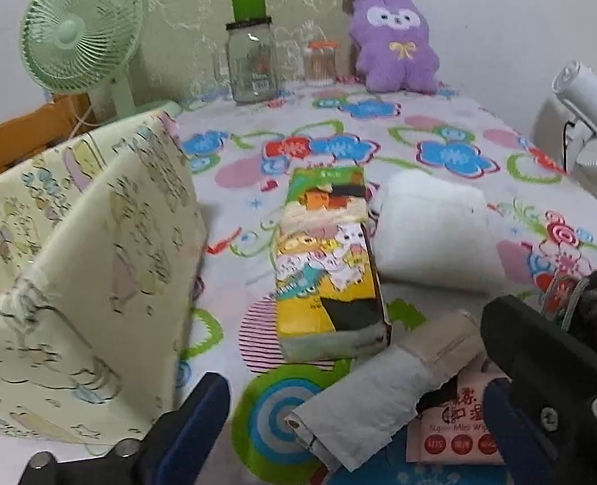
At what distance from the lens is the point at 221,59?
1.966ft

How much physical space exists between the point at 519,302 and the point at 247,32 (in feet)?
1.715

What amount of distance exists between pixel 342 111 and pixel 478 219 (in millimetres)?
297

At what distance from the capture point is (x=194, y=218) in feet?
0.707

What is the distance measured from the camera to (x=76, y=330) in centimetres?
8.5

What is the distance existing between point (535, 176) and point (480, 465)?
0.897 ft

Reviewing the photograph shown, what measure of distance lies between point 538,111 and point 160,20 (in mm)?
849

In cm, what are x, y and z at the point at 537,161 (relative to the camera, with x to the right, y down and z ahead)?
(24.3, -9.3, 29.2)

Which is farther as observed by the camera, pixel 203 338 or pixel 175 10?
pixel 175 10

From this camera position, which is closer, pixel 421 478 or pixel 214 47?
pixel 421 478

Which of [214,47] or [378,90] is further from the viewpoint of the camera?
[214,47]

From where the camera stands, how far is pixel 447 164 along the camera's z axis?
0.957 ft

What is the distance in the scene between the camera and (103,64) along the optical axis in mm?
399

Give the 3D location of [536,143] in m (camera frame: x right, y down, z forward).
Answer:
(0.578, -0.269, 0.694)

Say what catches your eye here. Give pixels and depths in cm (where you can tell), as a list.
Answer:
- colourful tissue pack [327, 259]: 17.3 cm
- small jar [321, 59]: 53.1 cm
- yellow fabric box [68, 282]: 8.6 cm
- folded white towel [435, 232]: 18.0 cm
- glass jar [252, 59]
- grey padded envelope [379, 395]: 11.6 cm

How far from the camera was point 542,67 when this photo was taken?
0.573 meters

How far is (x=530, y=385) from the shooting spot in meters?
0.051

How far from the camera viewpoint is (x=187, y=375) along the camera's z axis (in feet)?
0.517
